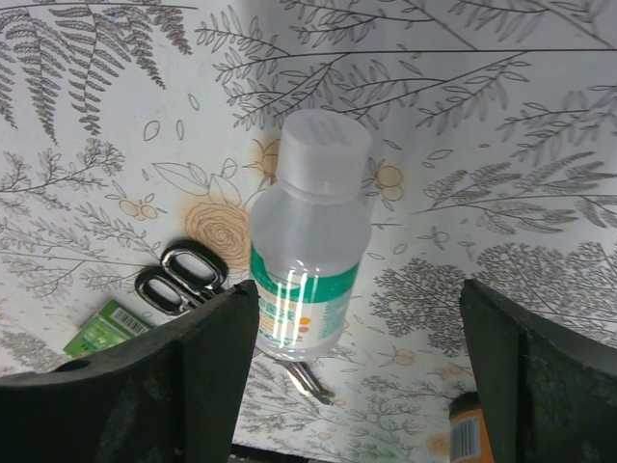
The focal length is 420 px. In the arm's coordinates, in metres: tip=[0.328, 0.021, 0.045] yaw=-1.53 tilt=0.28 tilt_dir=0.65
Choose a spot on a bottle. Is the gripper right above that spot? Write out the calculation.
Bottle: pixel (310, 224)
Going straight down, the gripper lands at: (375, 221)
Offset right in the image ≈ -0.016 m
Offset up in the image ≈ 0.024 m
Image right, in the arm's axes = (cos(yaw), sin(yaw)) = (cos(-1.53), sin(-1.53)) = (0.041, -0.999)
Image up, in the arm's axes = (-sin(yaw), cos(yaw)) = (0.999, 0.041)
Move = offset right × image right + offset up × image up = -0.016 × (0.041, -0.999) + 0.024 × (0.999, 0.041) = (0.023, 0.017) m
Target = tip + move = (0.328, 0.021) + (0.023, 0.017) = (0.351, 0.038) m
Distance to move = √(0.023² + 0.017²) = 0.029 m
Lined up (within 0.02 m)? 0.029 ≥ 0.02, so no
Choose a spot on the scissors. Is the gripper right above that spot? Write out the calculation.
Scissors: pixel (191, 288)
Going straight down, the gripper lands at: (375, 221)
Offset right in the image ≈ -0.099 m
Offset up in the image ≈ -0.053 m
Image right, in the arm's axes = (cos(yaw), sin(yaw)) = (cos(-1.53), sin(-1.53)) = (0.041, -0.999)
Image up, in the arm's axes = (-sin(yaw), cos(yaw)) = (0.999, 0.041)
Move = offset right × image right + offset up × image up = -0.099 × (0.041, -0.999) + (-0.053) × (0.999, 0.041) = (-0.057, 0.097) m
Target = tip + move = (0.328, 0.021) + (-0.057, 0.097) = (0.271, 0.118) m
Distance to move = √((-0.057)² + 0.097²) = 0.113 m
Lined up (within 0.02 m)? 0.113 ≥ 0.02, so no
